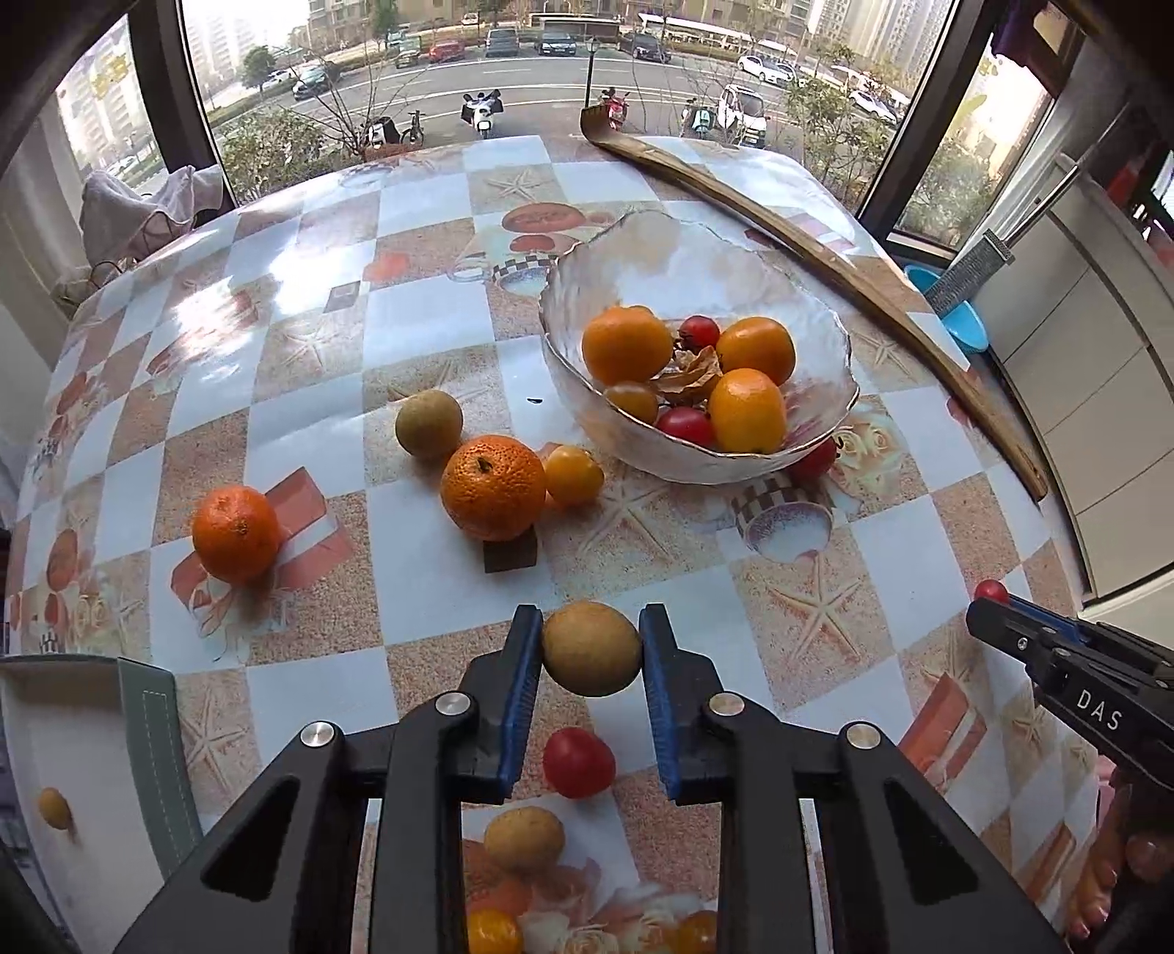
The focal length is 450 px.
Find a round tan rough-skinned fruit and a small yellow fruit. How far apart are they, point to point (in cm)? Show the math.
Round tan rough-skinned fruit: at (593, 650), depth ≈ 10.3 cm
Small yellow fruit: at (572, 472), depth ≈ 15.9 cm
Gap across the image ≈ 4.6 cm
Depth gap = 15.9 − 10.3 = 5.6 cm
Total distance = √(gap across the image² + depth gap²) = √(4.6² + 5.6²) = 7.2 cm
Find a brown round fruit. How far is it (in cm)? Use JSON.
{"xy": [430, 422], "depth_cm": 15.9}
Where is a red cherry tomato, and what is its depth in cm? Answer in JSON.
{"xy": [577, 759], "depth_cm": 12.0}
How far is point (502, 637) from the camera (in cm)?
15.0
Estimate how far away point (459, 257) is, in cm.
22.7
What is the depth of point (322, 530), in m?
0.159
